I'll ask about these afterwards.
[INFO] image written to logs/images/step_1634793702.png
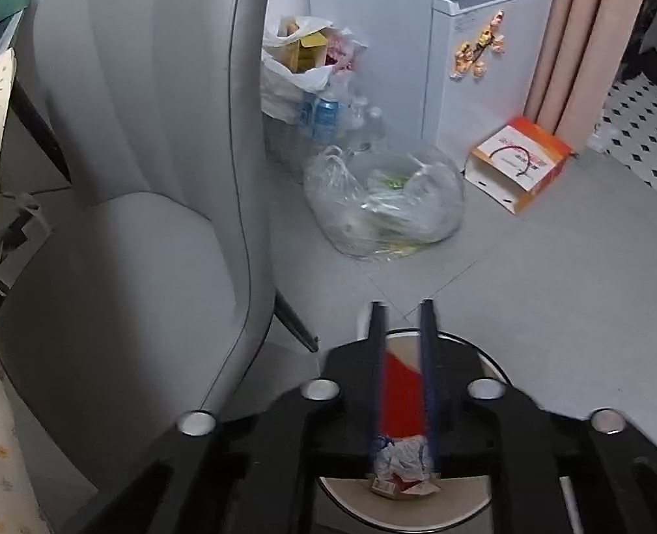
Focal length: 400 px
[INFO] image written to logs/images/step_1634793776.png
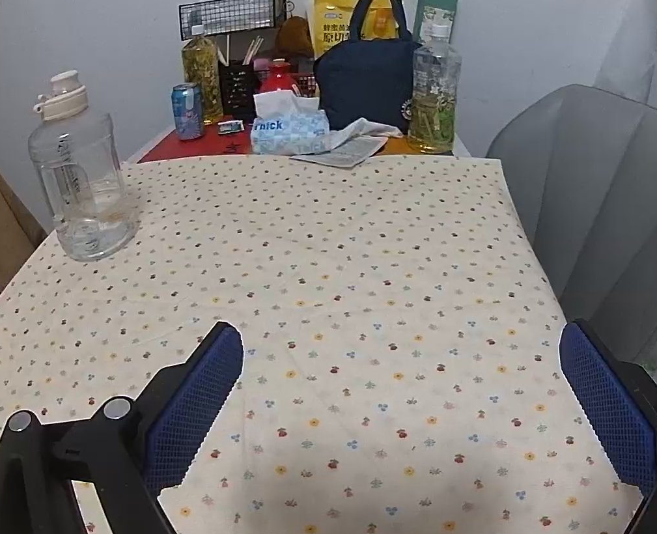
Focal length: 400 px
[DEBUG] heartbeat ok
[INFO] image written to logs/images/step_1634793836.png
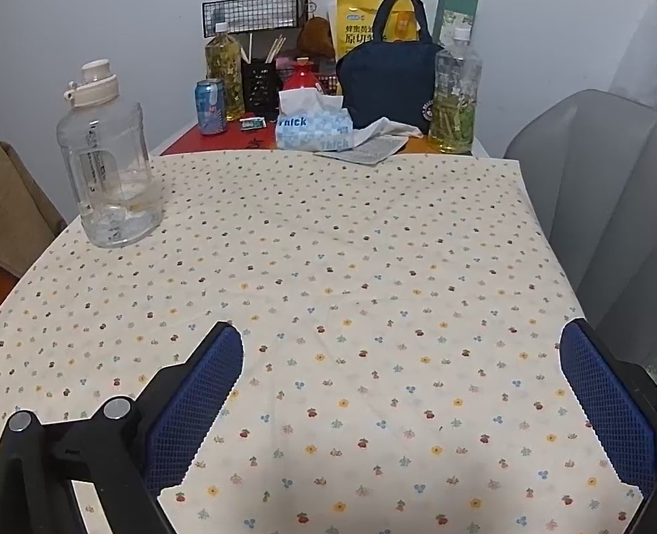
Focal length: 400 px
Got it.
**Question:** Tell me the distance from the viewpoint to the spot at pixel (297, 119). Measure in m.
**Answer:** The spot at pixel (297, 119) sits about 0.675 meters away.

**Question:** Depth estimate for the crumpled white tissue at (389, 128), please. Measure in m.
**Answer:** The depth is 0.739 meters.

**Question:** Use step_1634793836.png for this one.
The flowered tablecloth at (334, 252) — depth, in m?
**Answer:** 0.459 meters, roughly.

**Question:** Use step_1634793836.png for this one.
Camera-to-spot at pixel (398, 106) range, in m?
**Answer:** Its depth is about 0.731 meters.

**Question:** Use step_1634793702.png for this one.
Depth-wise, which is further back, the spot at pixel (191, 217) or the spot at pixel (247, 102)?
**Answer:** The spot at pixel (191, 217), I'd say.

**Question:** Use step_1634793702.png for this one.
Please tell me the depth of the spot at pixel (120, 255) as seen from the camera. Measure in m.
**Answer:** Roughly 0.536 meters.

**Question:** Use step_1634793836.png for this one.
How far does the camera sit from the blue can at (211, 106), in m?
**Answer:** The camera is 0.763 meters from the blue can at (211, 106).

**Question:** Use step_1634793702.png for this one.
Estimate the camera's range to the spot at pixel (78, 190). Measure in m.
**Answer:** 0.582 meters, roughly.

